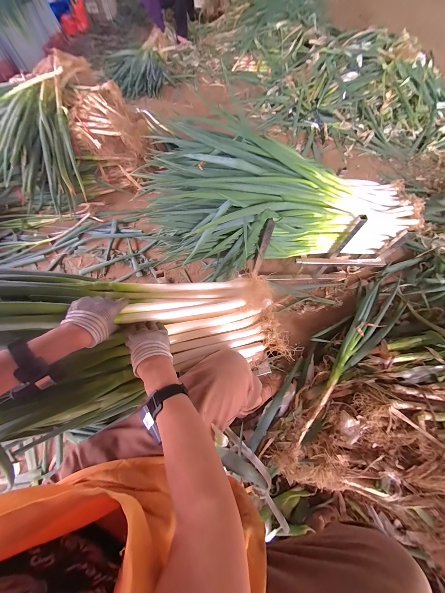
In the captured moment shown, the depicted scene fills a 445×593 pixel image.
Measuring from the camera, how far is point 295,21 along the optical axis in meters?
1.46

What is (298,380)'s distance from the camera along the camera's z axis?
2.677 feet

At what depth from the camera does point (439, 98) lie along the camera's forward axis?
1.24 meters

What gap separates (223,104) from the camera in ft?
5.40

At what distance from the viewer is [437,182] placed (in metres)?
1.18

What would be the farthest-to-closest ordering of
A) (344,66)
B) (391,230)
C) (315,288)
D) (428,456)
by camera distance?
1. (344,66)
2. (315,288)
3. (391,230)
4. (428,456)

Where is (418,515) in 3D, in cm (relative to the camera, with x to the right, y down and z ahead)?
(51.3, 57.4, 54.3)

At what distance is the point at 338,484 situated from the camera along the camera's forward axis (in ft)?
1.95

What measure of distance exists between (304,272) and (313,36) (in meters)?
1.74

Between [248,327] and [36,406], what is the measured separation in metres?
0.46

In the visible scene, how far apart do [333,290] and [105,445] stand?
0.99 meters

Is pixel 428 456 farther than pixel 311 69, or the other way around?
pixel 311 69

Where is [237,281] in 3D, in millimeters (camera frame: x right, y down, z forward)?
(45, -45, 643)

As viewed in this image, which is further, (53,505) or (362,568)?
(362,568)

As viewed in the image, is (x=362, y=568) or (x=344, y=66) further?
(x=344, y=66)

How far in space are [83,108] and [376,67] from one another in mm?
1690

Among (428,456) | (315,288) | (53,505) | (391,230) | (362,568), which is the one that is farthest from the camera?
(315,288)

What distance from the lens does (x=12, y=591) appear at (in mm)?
138

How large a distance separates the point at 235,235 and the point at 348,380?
2.060 ft

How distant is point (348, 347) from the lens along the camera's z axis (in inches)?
30.81

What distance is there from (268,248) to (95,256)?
0.87 m

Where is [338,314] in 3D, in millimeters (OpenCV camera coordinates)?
(525, 83, 941)

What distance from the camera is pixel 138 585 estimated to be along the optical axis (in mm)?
150
